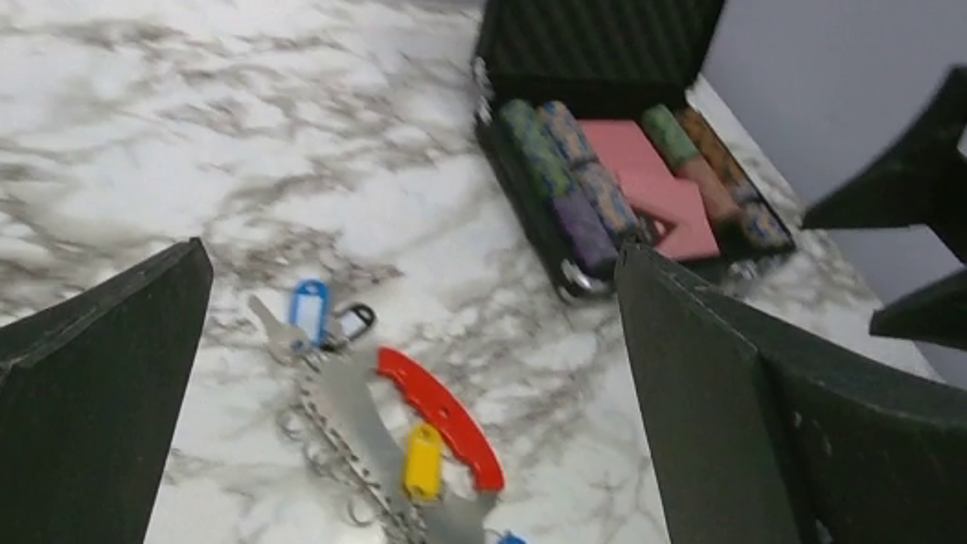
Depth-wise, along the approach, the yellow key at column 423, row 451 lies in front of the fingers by 0.07m.
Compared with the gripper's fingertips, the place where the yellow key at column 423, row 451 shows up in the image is lower.
